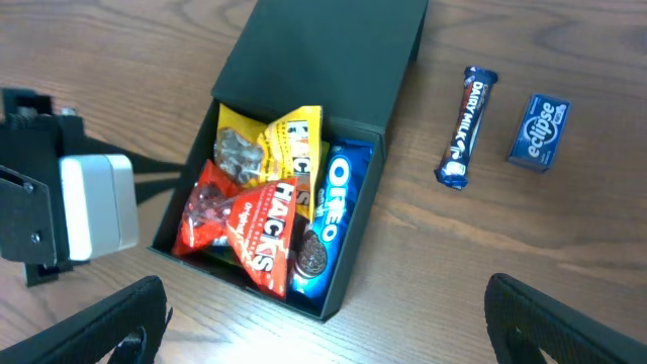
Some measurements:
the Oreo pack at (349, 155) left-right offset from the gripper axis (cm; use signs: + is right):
2.8
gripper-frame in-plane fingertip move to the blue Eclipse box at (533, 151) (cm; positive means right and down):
(21.6, 4.0)
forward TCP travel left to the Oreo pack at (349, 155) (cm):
24.7
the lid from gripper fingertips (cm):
31.3
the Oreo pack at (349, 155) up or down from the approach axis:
down
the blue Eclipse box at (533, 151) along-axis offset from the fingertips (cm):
24.6
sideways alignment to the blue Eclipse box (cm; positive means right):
21.6
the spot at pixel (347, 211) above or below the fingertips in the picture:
above
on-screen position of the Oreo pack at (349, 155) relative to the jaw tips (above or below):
above
